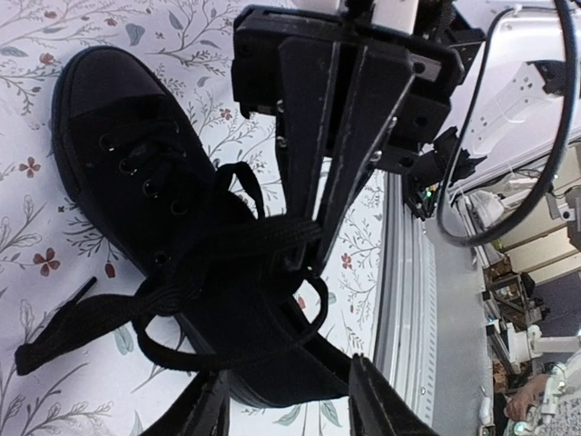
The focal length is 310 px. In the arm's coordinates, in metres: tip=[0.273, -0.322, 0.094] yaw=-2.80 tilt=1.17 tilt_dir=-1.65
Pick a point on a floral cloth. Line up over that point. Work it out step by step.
Floral cloth: pixel (102, 390)
Spot straight below the gripper: (175, 369)
Gap right in the picture: about -0.040 m
Gap up in the picture: about -0.018 m
Picture right, in the arm's axes = (cos(yaw), sin(yaw)) = (cos(-2.80), sin(-2.80)) = (-0.942, -0.335)
Picture up, in the arm's axes = (-sin(yaw), cos(yaw)) = (0.335, -0.942)
Move = gap right * picture right + gap up * picture up = -0.040 * (-0.942, -0.335) + (-0.018) * (0.335, -0.942) = (0.032, 0.030) m
Target = tip + move = (0.273, -0.322) + (0.032, 0.030) = (0.305, -0.292) m
Distance to move = sqrt(0.032^2 + 0.030^2) = 0.044 m
Lined up to begin with (within 0.02 m)? 0.044 >= 0.02, so no
